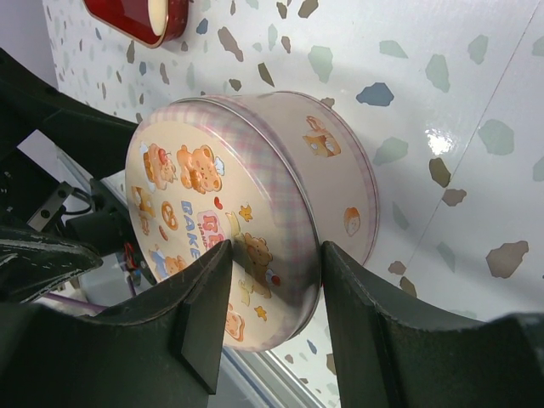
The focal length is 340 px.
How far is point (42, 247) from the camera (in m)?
0.15
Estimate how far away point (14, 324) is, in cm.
3.3
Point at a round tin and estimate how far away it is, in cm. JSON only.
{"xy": [267, 173], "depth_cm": 13.0}
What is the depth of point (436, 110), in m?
0.14
